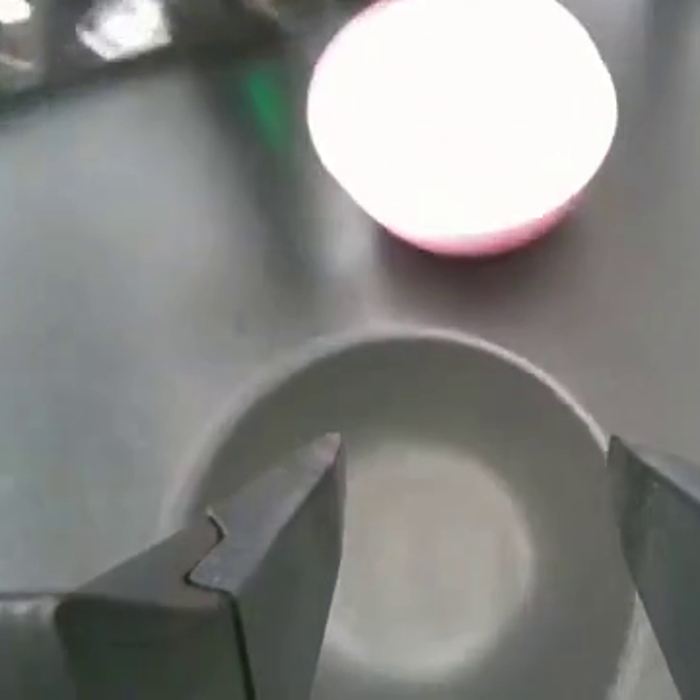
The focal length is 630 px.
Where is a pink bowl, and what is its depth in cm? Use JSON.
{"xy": [463, 104], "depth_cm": 37.2}
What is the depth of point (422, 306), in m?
0.37
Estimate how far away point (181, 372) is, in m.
0.38
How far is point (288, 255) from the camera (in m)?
0.40
